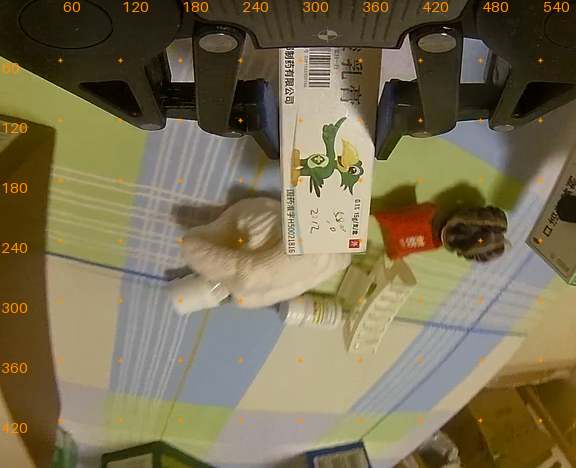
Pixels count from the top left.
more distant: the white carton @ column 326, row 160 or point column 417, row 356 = Point column 417, row 356.
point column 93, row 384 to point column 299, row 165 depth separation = 20.7cm.
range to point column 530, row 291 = 37.2cm.
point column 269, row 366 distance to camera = 36.2cm.
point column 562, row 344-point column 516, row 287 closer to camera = Point column 516, row 287.
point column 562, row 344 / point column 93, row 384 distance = 144.6cm.
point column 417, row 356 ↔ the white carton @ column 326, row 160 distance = 33.9cm.
